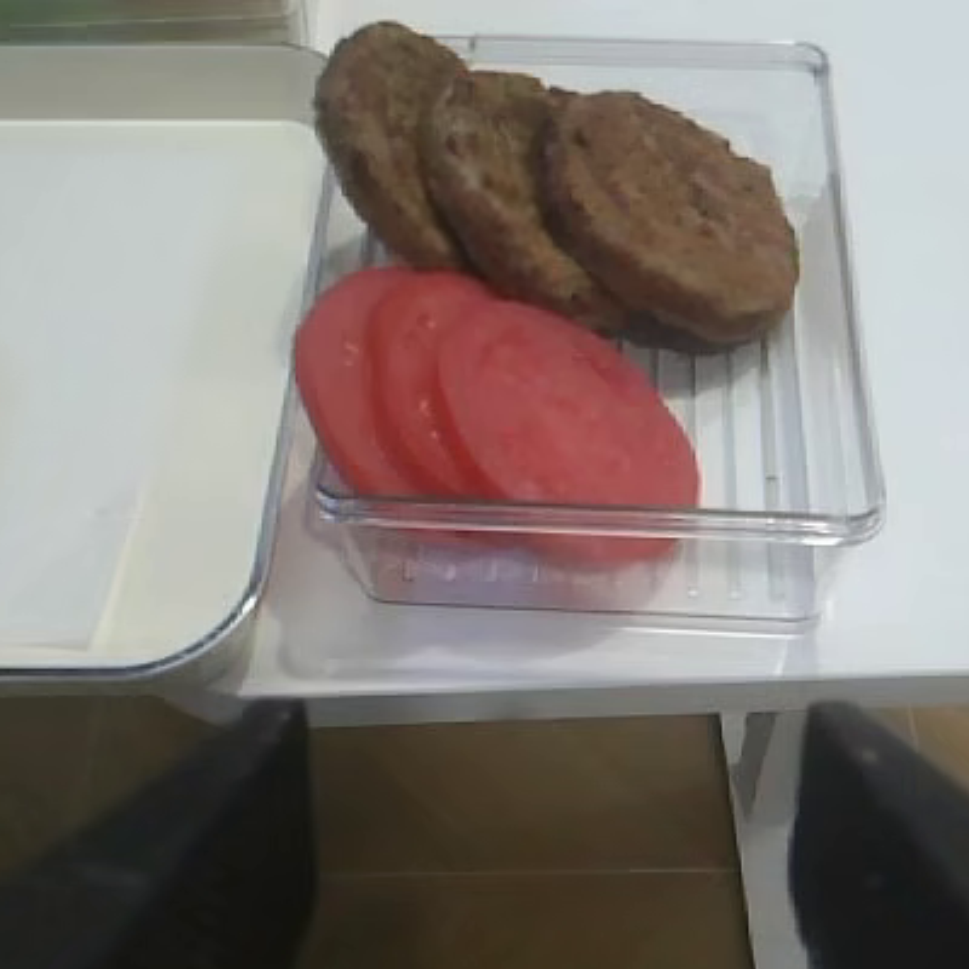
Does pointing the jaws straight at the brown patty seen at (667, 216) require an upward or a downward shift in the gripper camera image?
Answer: up
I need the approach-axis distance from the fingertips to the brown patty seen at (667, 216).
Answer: 25.1cm
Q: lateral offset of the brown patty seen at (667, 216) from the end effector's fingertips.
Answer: right by 3.3cm
